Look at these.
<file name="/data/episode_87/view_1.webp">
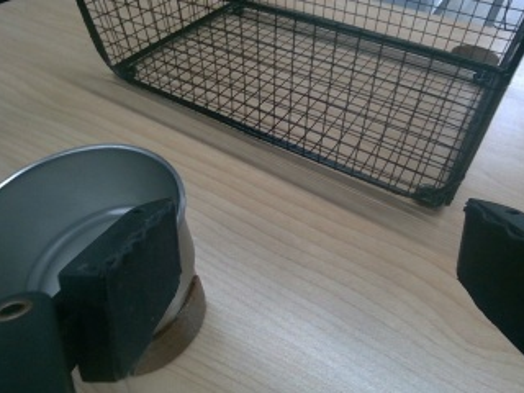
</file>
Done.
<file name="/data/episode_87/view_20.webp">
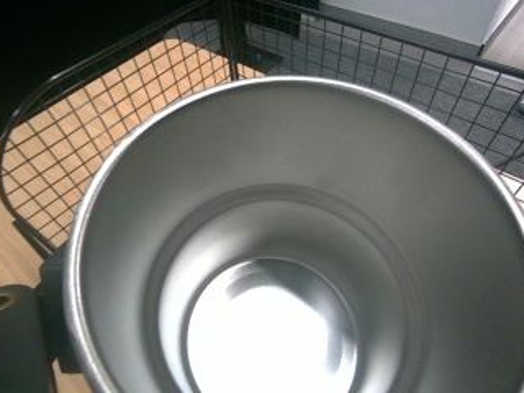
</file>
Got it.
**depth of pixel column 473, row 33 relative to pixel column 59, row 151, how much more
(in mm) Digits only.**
1078

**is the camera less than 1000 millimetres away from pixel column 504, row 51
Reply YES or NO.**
NO.

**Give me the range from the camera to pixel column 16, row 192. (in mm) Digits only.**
360

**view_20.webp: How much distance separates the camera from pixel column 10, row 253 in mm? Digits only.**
315

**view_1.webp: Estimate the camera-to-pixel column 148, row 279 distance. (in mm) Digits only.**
77

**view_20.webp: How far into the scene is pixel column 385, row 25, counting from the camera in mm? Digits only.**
1650

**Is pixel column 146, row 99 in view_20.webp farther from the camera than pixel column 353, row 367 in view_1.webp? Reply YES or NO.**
YES.

